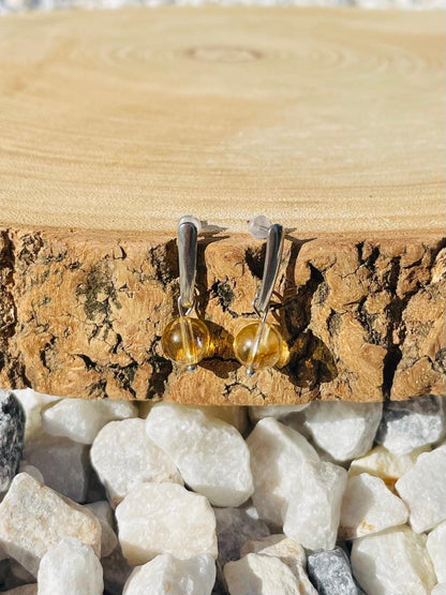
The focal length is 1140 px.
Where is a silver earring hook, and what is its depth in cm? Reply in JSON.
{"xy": [188, 262], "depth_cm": 22.3}
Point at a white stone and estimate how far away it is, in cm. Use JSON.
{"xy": [204, 451], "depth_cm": 25.8}
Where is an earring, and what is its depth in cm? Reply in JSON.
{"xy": [259, 331], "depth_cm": 22.9}
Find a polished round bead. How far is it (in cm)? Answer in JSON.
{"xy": [186, 341], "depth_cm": 22.8}
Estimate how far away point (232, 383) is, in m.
0.24
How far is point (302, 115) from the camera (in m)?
0.30
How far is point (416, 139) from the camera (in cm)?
28.6
